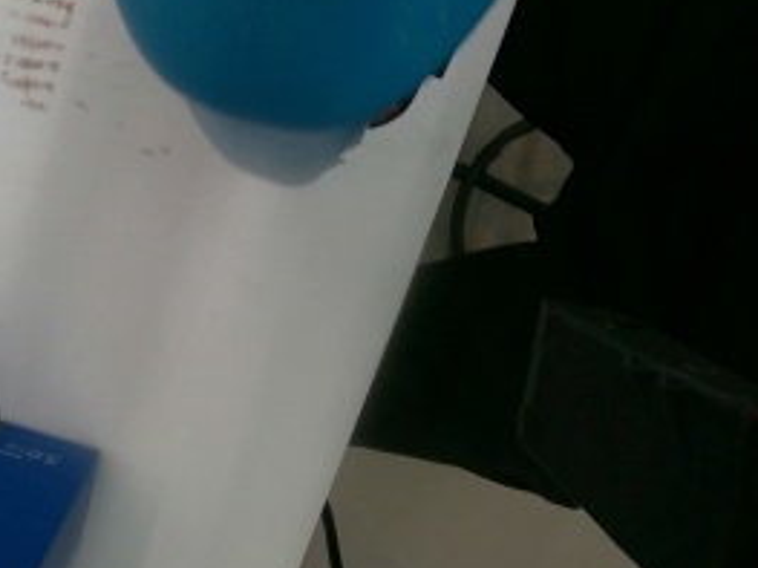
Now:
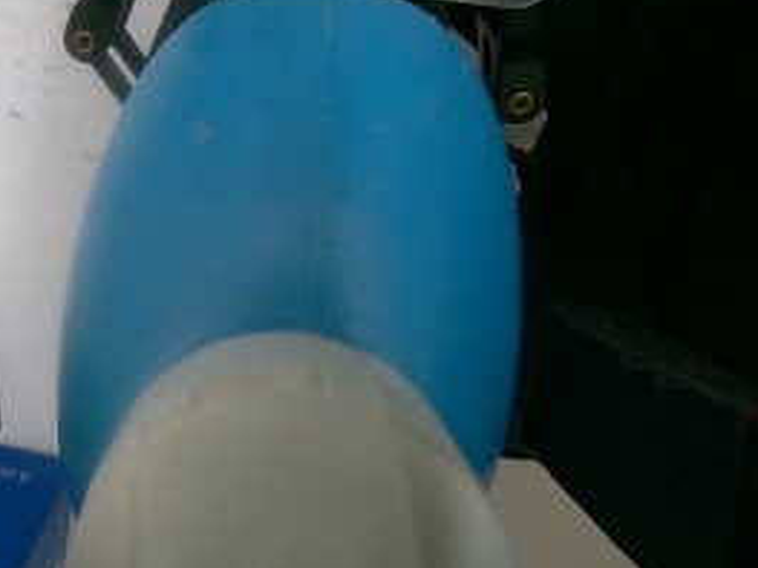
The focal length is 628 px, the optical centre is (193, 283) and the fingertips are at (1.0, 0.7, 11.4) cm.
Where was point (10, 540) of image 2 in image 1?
[37, 517]
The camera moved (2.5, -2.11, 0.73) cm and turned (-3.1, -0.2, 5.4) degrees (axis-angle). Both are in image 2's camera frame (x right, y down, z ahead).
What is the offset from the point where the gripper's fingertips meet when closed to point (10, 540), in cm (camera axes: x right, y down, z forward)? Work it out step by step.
Same point in image 1: (37, 517)
Lens distortion: small
Corrected for the turn = (37, 517) rotated by (3.1, 0.2, -5.4) degrees = (63, 492)
Disparity in x = 63 − 10 = 53 px
Pixels from centre = 63 − 193 = -130 px
Depth = (focal length × move right − pixels from centre × move ahead) / disparity = (628 × 2.5 − (-130) × 0.73) / 53 = (1570 − (-94.9)) / 53 = 1664.9 / 53 = 31.4 cm
Right of the camera = (x − centre x) × depth / focal length = (10 − 193) × 31.4 / 628 = -9.2 cm
Down from the camera = (y − centre y) × depth / focal length = (540 − 283) × 31.4 / 628 = 12.8 cm
From the fingertips = (right, down, depth) − fingertips = (-9.2, 12.8, 31.4) − (1.0, 0.7, 11.4) = (-10.2, 12.1, 20.0) cm
Would closing now pinch that exact spot? no
